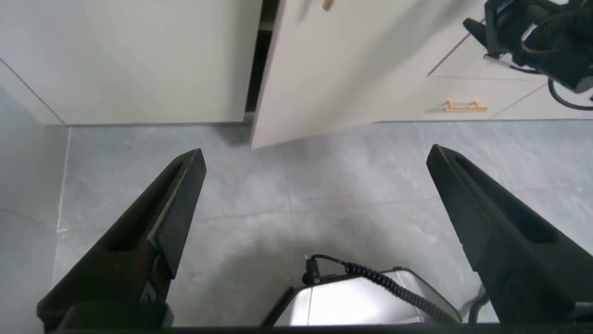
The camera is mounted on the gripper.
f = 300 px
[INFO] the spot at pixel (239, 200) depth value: 81 cm
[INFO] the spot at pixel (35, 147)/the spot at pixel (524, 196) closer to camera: The spot at pixel (35, 147)
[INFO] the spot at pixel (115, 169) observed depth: 76 cm
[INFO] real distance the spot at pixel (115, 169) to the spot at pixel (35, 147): 18 cm
